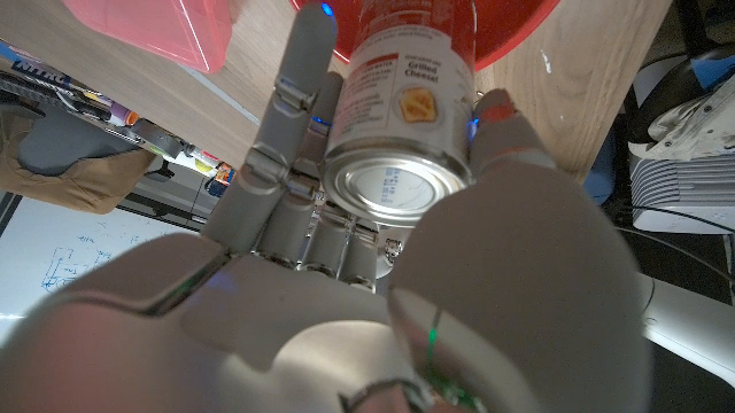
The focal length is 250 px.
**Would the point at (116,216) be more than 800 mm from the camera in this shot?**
yes

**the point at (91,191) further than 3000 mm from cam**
no

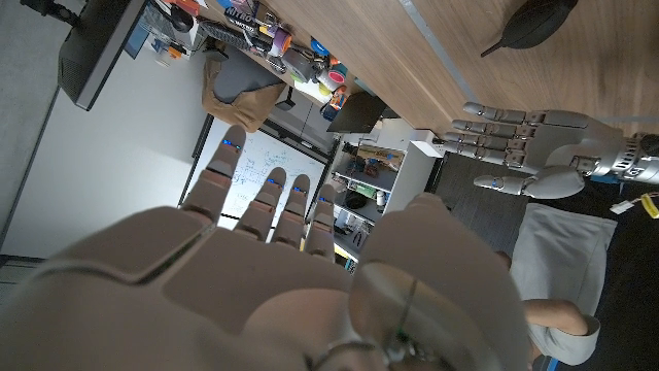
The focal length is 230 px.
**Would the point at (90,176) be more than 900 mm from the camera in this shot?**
yes

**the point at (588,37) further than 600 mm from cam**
no

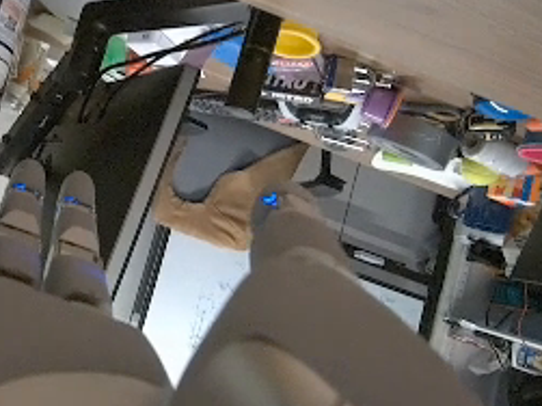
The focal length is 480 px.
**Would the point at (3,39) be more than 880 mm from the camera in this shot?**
no

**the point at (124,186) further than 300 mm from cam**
yes

